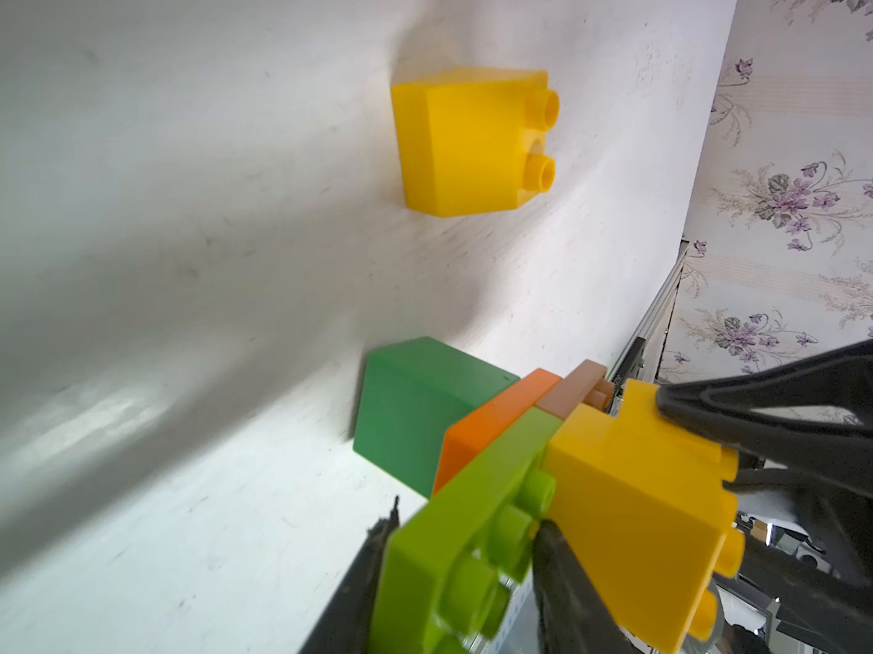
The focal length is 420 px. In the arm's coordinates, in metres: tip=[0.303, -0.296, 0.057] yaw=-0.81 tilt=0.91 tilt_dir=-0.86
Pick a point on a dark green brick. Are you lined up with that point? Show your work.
Dark green brick: at (425, 409)
Going straight down, the gripper lands at: (327, 432)
Error right in the image ≈ 0.020 m
Error up in the image ≈ 0.005 m
Image right, in the arm's axes = (cos(yaw), sin(yaw)) = (cos(-0.81), sin(-0.81)) = (0.689, -0.724)
Image up, in the arm's axes = (-sin(yaw), cos(yaw)) = (0.724, 0.689)
Move = error right × image right + error up × image up = 0.020 × (0.689, -0.724) + 0.005 × (0.724, 0.689) = (0.017, -0.011) m
Target = tip + move = (0.303, -0.296) + (0.017, -0.011) = (0.320, -0.307) m
Length of the move = √(0.017² + (-0.011)²) = 0.02025 m
Lined up (within 0.02 m)? 0.02025 ≥ 0.02, so no
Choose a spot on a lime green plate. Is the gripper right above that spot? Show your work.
Lime green plate: at (457, 557)
Going straight down, the gripper lands at: (327, 432)
Error right in the image ≈ -0.015 m, after correcting for the viewing angle (in raw pixels, the point is right of the landing spot)
Error up in the image ≈ 0.026 m, after correcting for the viewing angle (in raw pixels, the point is below the landing spot)
Image right, in the arm's axes = (cos(yaw), sin(yaw)) = (cos(-0.81), sin(-0.81)) = (0.689, -0.724)
Image up, in the arm's axes = (-sin(yaw), cos(yaw)) = (0.724, 0.689)
Move = error right × image right + error up × image up = -0.015 × (0.689, -0.724) + 0.026 × (0.724, 0.689) = (0.008, 0.029) m
Target = tip + move = (0.303, -0.296) + (0.008, 0.029) = (0.311, -0.267) m
Length of the move = √(0.008² + 0.029²) = 0.030 m
Lined up (within 0.02 m)? 0.030 ≥ 0.02, so no
